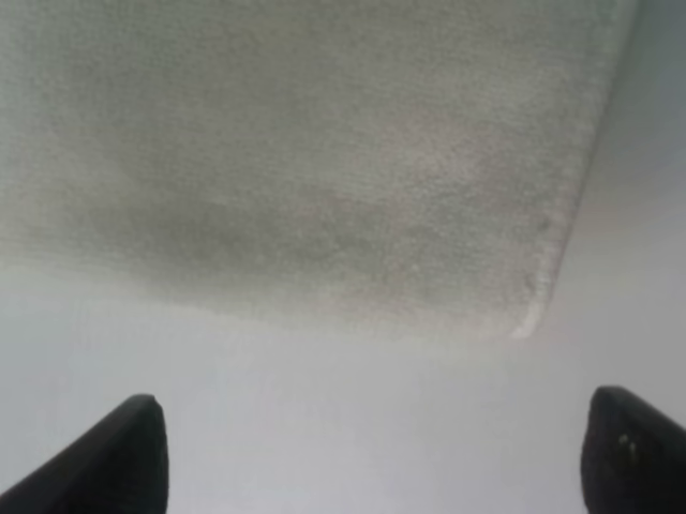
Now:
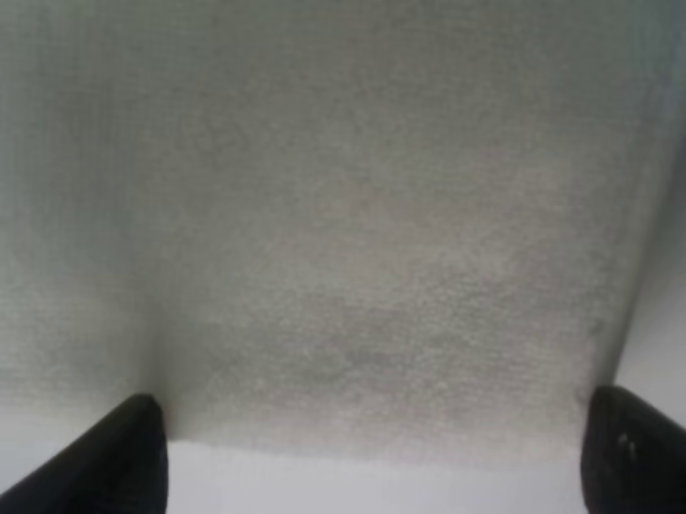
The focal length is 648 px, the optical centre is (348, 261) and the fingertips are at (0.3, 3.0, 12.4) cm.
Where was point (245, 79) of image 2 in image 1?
out of view
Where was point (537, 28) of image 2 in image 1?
out of view
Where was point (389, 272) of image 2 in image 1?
[374, 170]
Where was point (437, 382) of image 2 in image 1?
[411, 265]
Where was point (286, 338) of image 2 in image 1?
[283, 222]
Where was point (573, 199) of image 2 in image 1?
[529, 117]
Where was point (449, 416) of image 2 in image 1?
[420, 293]
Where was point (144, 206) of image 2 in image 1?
[166, 94]
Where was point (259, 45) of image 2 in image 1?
out of view
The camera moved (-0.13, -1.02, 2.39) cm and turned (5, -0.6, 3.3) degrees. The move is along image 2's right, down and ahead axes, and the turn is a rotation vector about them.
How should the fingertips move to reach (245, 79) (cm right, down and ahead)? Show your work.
Same point in image 1: out of view, so can't triangulate
Depth ≈ 11.3 cm
Right of the camera = (x − centre x) × depth ÷ focal length = (245 − 348) × 11.3 ÷ 648 = -1.8 cm
Down from the camera = (y − centre y) × depth ÷ focal length = (79 − 261) × 11.3 ÷ 648 = -3.2 cm
From the fingertips = (right, down, depth) − fingertips = (-1.8, -3.2, 11.3) − (0.3, 3.0, 12.4) = (-2.1, -6.2, -1.1) cm
Between the fingers? no
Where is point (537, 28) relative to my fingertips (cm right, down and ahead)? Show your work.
Same point in image 1: out of view, so can't triangulate
Depth ≈ 11.0 cm
Right of the camera = (x − centre x) × depth ÷ focal length = (537 − 348) × 11.0 ÷ 648 = 3.2 cm
Down from the camera = (y − centre y) × depth ÷ focal length = (28 − 261) × 11.0 ÷ 648 = -4.0 cm
From the fingertips = (right, down, depth) − fingertips = (3.2, -4.0, 11.0) − (0.3, 3.0, 12.4) = (2.9, -7.0, -1.4) cm
Between the fingers? no
